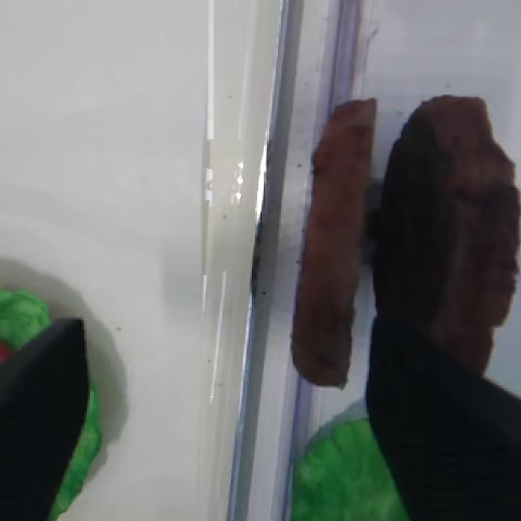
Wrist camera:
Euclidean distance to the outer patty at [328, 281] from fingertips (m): 0.03
